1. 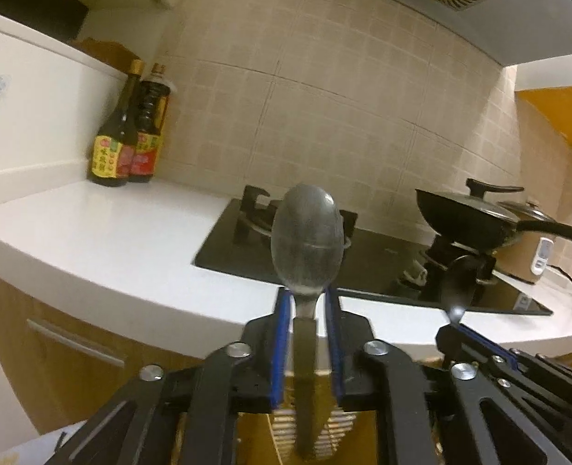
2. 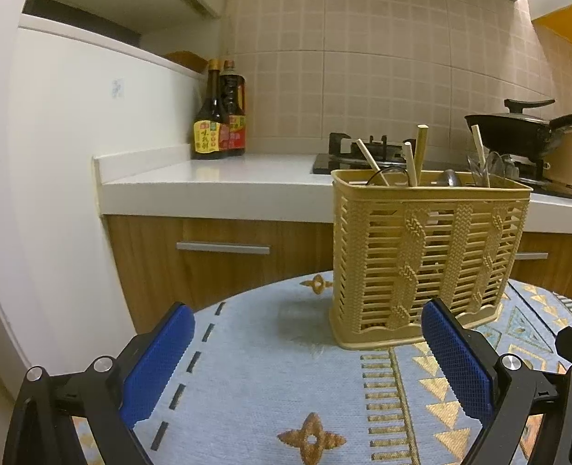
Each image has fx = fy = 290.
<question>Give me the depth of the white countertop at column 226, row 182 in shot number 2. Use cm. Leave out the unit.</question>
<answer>36.5</answer>
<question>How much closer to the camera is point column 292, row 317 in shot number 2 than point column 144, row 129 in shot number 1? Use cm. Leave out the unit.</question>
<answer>29.2</answer>
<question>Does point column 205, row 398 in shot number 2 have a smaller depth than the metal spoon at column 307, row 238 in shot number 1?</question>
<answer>no</answer>
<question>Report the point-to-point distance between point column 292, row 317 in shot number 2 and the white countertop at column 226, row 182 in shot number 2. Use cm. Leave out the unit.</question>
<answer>19.3</answer>
